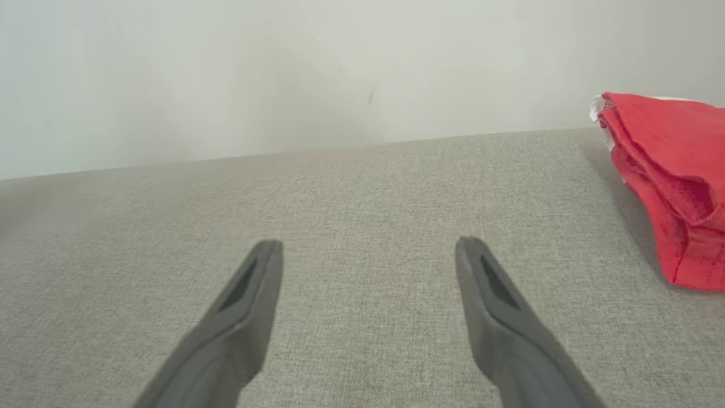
Question: distance camera the spot at <608, 362>
I need it in m. A rough figure will do. Just the number.
Answer: 0.17

Question: In terms of depth, which comes first from the camera: the spot at <307, 325> or the spot at <17, 195>?
Answer: spot at <307, 325>

Question: What's the depth of the spot at <473, 43> in this frame in m? A rough figure will do. Just the number.
Answer: 0.51

Question: Estimate depth: the spot at <116, 8>. I need it in m. A rough figure will do. Just the number.
Answer: 0.57

Question: Tell me whether the spot at <190, 192> is closer to the camera than the spot at <173, 384>.
Answer: No.

Question: Give me the direct distance from the spot at <116, 8> to the spot at <608, 362>. I need it in m. A rough figure will do. Just the number.
Answer: 0.65

Question: If I drew a straight line from the spot at <17, 195> to the spot at <173, 384>, how long would it be in m? A rough figure will do. Just the number.
Answer: 0.49

